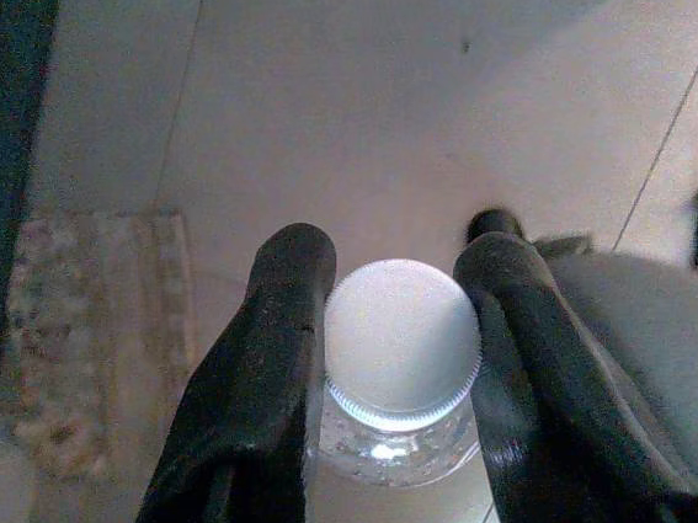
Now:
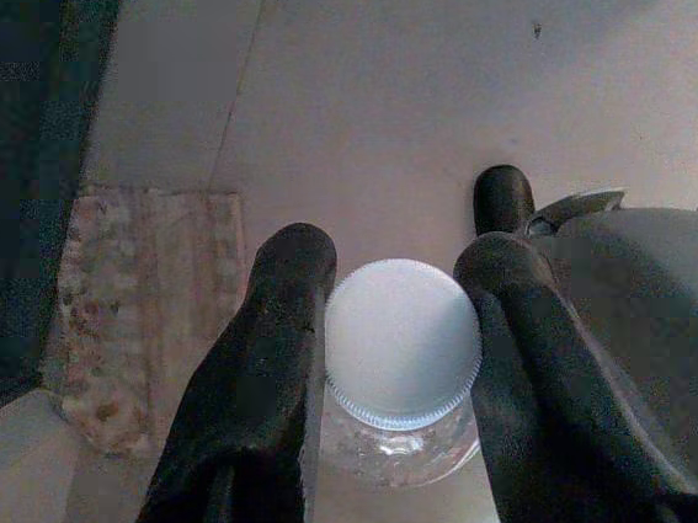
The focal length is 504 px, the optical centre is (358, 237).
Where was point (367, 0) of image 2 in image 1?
[300, 20]
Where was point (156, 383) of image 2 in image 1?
[110, 403]
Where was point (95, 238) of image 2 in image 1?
[43, 262]
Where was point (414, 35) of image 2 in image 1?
[347, 53]
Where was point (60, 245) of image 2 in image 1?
[8, 268]
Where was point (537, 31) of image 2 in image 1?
[466, 47]
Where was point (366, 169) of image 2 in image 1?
[306, 186]
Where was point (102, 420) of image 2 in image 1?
[57, 443]
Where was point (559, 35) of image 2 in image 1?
[487, 51]
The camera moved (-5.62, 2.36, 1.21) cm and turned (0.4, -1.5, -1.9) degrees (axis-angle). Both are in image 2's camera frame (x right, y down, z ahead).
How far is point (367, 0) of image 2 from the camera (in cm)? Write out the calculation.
Same point in image 1: (300, 20)
Lens distortion: small
Corrected for the turn = (300, 20) rotated by (-0.4, 1.5, 1.9) degrees = (321, 23)
Disparity in x = 321 - 367 = -46 px
Pixels from centre = 321 - 358 = -37 px
Depth = (focal length * move right - pixels from centre * move ahead) / disparity = (504 * (-5.62) - (-37) * 1.21) / (-46) = (-2832.48 - (-44.77)) / (-46) = -2787.71 / (-46) = 60.6 cm
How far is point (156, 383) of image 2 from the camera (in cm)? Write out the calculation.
Same point in image 1: (110, 403)
Lens distortion: small
Corrected for the turn = (110, 403) rotated by (-0.4, 1.5, 1.9) degrees = (120, 397)
Disparity in x = 120 - 156 = -36 px
Pixels from centre = 120 - 358 = -238 px
Depth = (focal length * move right - pixels from centre * move ahead) / disparity = (504 * (-5.62) - (-238) * 1.21) / (-36) = (-2832.48 - (-287.98)) / (-36) = -2544.5 / (-36) = 70.7 cm
